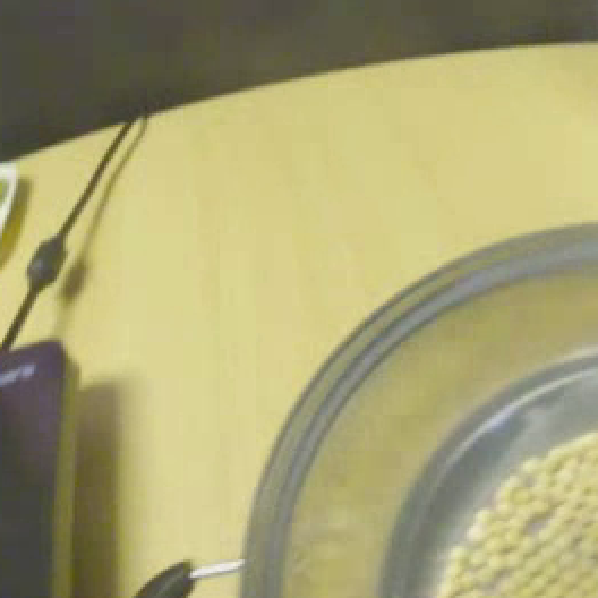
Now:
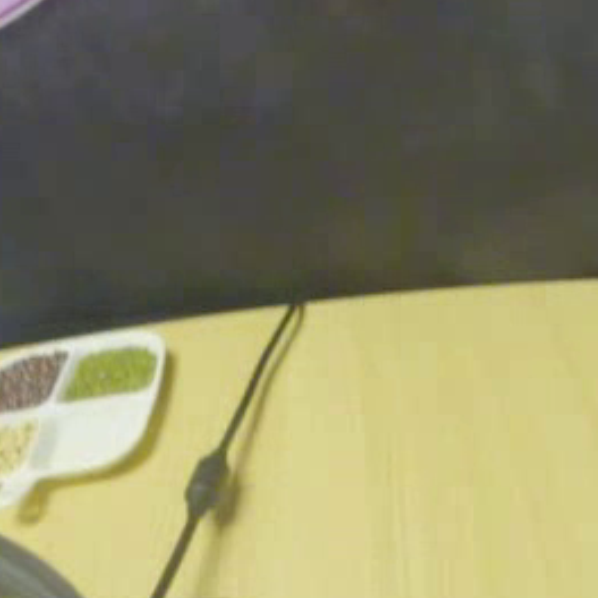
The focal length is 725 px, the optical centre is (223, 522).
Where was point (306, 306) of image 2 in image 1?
[144, 119]
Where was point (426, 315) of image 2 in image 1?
[253, 111]
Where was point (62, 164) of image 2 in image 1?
out of view
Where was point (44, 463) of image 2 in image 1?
out of view
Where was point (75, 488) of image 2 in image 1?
out of view
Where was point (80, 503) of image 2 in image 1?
out of view
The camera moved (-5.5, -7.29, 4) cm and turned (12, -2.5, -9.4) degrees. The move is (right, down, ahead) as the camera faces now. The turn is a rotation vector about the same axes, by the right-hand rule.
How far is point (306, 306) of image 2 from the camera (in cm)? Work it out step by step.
In image 1: (144, 119)
Lens distortion: too large to triangulate
Depth ≈ 55.7 cm
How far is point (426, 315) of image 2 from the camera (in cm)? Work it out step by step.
In image 1: (253, 111)
Lens distortion: too large to triangulate
Depth ≈ 51.2 cm
